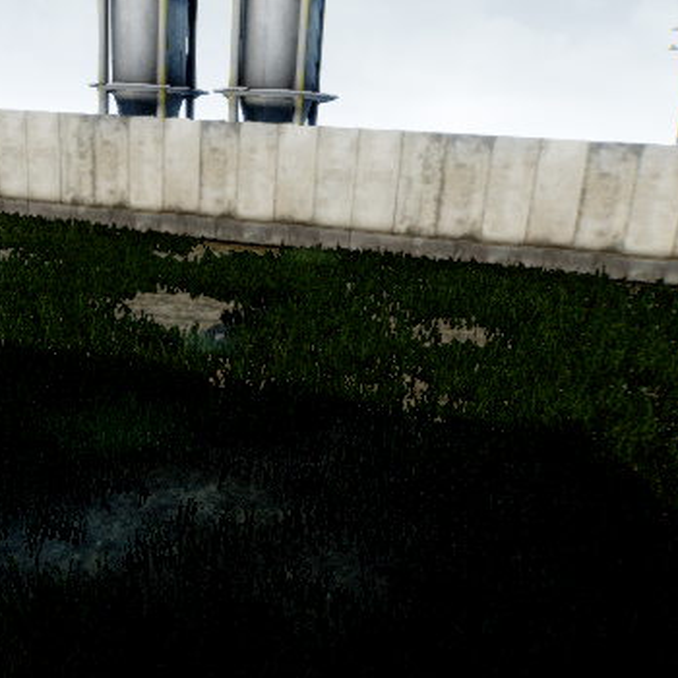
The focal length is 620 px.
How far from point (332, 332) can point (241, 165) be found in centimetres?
935

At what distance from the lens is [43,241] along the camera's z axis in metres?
15.9

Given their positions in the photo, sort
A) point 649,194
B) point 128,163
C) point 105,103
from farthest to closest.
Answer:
point 105,103 → point 128,163 → point 649,194

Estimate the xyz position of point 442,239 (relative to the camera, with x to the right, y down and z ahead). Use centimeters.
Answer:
(292, -296, 1835)

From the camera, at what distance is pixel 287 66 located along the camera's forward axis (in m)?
23.4

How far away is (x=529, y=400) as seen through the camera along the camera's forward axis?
8909 mm

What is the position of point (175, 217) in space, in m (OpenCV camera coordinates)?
(-5.30, -3.91, 19.19)

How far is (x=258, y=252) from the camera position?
18.5m

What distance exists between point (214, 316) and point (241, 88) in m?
14.3

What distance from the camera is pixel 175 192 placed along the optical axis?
62.3 ft

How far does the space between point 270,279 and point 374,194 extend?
615 cm

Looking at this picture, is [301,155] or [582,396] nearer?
[582,396]

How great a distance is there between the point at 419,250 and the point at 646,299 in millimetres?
5942

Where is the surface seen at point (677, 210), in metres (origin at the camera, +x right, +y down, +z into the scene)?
(8.80, -3.48, 17.36)

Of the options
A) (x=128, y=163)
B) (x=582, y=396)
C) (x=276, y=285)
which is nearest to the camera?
(x=582, y=396)

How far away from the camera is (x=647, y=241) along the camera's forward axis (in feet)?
58.1

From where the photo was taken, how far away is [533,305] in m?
13.5

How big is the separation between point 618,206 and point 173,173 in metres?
12.9

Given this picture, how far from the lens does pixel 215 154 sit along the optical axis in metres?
18.5

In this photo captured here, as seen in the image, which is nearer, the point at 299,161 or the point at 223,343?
the point at 223,343

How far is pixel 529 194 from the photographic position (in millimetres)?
17694

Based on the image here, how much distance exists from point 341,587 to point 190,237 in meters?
14.9

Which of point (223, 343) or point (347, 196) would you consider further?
point (347, 196)
